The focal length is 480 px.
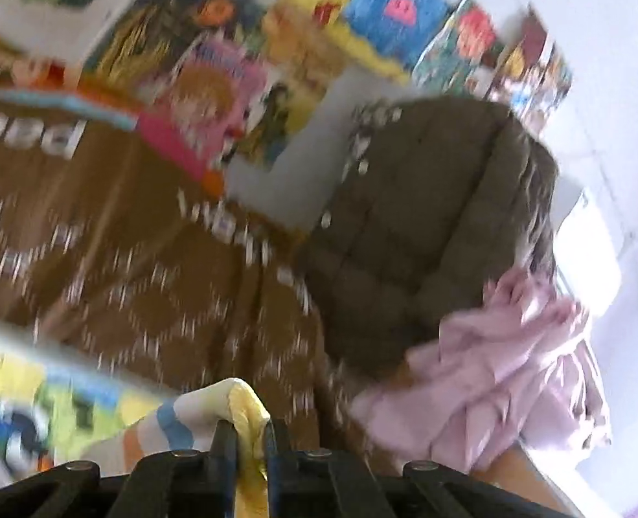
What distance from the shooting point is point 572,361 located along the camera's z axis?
82.3 cm

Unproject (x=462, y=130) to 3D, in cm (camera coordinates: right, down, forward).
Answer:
(30.3, -27.0, 95.9)

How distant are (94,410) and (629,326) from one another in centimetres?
316.0

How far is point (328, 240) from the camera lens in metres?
1.01

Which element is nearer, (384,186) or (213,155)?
(384,186)

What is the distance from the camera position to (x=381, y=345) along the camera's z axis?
904 mm

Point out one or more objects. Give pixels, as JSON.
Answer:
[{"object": "striped sock", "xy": [181, 426]}]

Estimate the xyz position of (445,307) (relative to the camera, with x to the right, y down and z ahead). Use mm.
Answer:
(231, 84, 855)

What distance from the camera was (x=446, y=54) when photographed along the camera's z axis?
130.7 centimetres

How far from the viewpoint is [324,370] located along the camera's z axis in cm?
81.8

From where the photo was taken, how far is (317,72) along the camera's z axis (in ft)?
3.81

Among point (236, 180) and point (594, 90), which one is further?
point (594, 90)

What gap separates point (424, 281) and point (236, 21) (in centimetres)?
70.9

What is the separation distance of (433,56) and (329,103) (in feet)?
1.20

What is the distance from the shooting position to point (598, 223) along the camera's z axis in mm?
1745

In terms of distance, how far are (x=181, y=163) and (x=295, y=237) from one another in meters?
0.52

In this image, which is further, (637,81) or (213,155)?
(637,81)

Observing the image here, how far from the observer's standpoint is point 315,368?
769 millimetres
